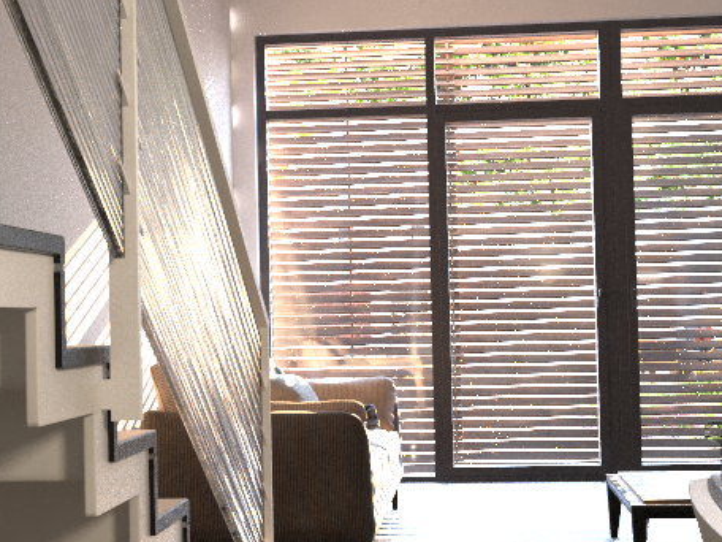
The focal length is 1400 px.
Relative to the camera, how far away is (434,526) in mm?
7054

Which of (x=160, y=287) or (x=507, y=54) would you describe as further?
(x=507, y=54)

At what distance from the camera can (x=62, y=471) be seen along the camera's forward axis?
7.69ft

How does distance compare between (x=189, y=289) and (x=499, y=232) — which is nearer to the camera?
(x=189, y=289)

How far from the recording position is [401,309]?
9.08 meters

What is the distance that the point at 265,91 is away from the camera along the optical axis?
359 inches

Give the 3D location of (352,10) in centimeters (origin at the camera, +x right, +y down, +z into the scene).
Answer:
(-6, -167, 899)

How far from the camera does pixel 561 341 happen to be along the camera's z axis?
899cm

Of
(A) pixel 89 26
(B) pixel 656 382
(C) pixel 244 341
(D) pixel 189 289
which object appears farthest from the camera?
(B) pixel 656 382

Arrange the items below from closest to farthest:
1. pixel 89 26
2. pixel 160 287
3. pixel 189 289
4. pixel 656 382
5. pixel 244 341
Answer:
pixel 89 26 → pixel 160 287 → pixel 189 289 → pixel 244 341 → pixel 656 382

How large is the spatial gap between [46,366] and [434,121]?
7138mm

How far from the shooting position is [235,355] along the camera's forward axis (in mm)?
3339

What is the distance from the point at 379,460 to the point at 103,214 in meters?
4.16

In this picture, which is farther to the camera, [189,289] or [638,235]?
[638,235]

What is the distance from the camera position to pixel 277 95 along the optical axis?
9.19 metres

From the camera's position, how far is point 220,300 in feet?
10.4

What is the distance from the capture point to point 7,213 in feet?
15.0

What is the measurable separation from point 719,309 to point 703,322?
0.42 ft

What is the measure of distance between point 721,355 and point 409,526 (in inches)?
112

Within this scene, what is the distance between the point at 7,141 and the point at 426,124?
4.80m

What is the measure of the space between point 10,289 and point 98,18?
1.69 ft

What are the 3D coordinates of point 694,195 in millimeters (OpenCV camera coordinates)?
(2113, -477, 8953)

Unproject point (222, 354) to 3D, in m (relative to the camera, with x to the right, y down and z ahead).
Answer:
(-0.31, 0.19, 3.17)
